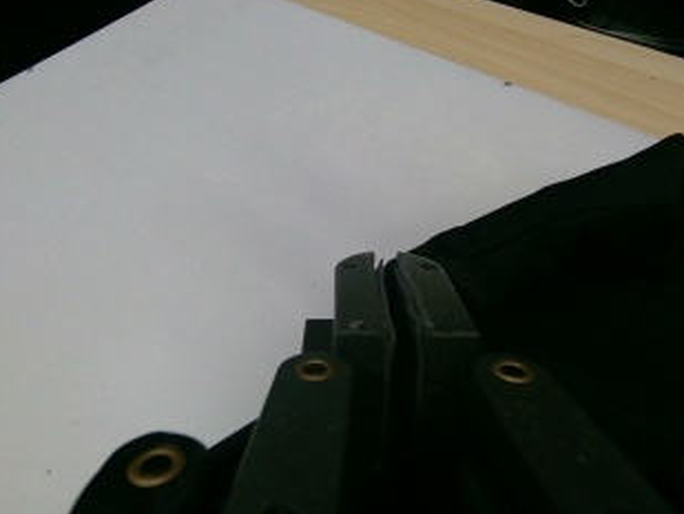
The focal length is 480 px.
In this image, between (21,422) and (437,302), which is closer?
(437,302)

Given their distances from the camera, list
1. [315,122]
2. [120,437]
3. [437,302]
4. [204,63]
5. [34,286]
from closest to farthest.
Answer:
[437,302]
[120,437]
[34,286]
[315,122]
[204,63]

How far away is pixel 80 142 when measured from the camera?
210mm

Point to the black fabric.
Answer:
(643,291)

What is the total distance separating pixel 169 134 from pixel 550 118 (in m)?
0.16

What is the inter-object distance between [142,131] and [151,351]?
11.0 centimetres

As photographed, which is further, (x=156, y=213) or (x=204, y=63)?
(x=204, y=63)

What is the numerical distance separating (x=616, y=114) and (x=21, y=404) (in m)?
0.26

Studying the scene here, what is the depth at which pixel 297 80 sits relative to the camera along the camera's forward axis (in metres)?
0.23

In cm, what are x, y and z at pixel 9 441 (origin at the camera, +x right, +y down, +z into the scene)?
(-9.3, 5.2, 13.3)

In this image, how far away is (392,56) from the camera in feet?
0.76

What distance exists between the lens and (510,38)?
0.883 ft

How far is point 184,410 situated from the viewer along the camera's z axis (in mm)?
135

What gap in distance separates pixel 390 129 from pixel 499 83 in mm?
56

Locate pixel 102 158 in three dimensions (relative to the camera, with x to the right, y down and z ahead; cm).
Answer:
(-10.2, -4.2, 20.3)

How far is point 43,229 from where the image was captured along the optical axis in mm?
181

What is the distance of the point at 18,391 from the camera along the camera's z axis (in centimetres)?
14.2

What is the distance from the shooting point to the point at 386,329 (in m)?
0.08
